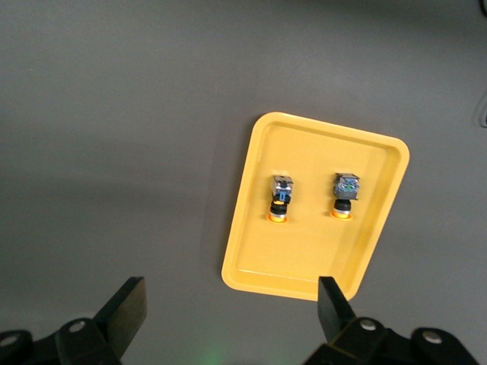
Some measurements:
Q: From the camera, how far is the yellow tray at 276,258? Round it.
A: 57 centimeters.
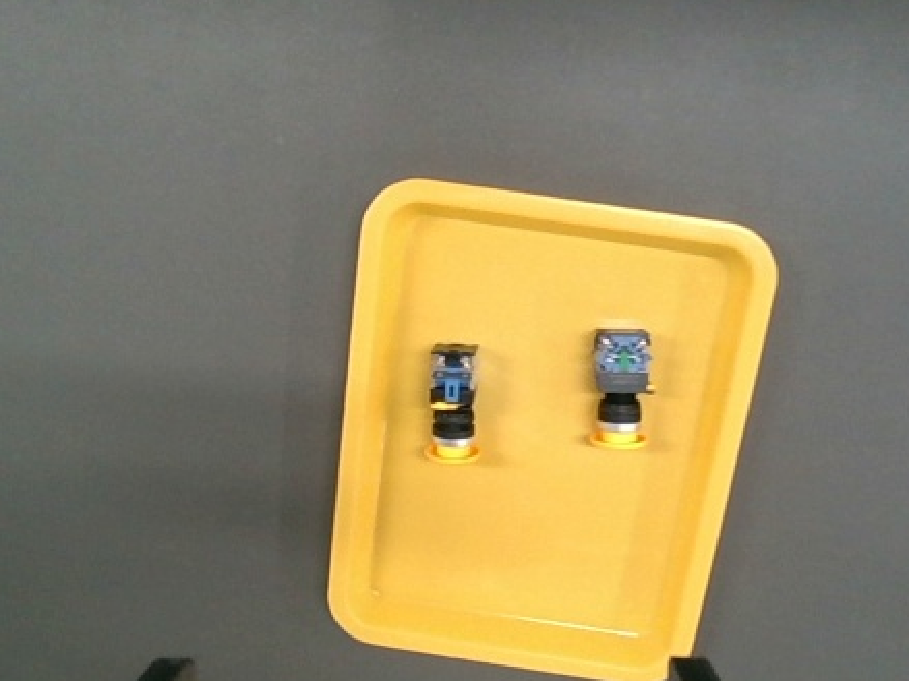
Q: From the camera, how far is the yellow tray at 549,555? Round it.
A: 59 centimeters.
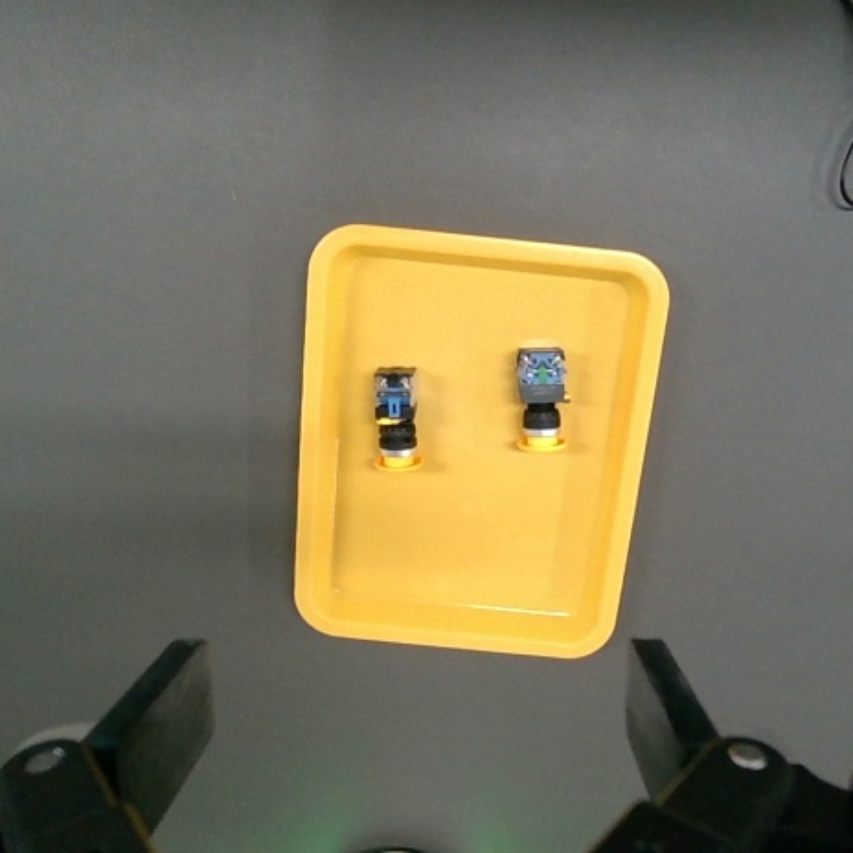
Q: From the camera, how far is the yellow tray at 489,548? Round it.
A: 60 centimeters.
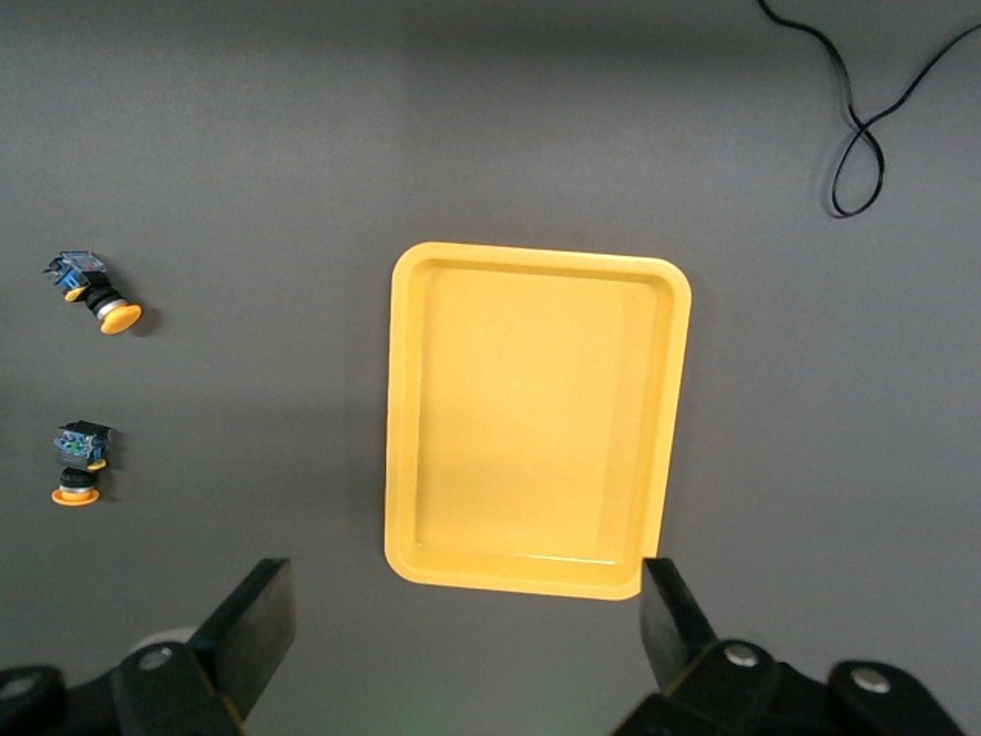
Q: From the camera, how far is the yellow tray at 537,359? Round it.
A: 56 centimeters.
